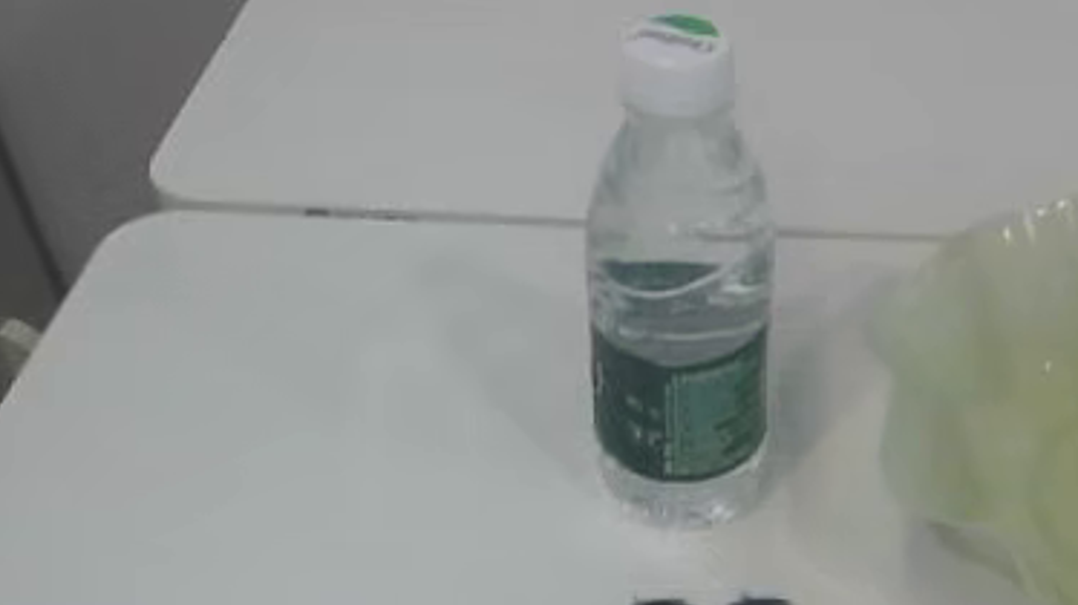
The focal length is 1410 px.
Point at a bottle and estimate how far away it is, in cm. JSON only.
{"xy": [684, 303], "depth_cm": 41.2}
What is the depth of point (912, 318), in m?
0.491
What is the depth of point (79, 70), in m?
1.297
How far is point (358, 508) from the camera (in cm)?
48.7
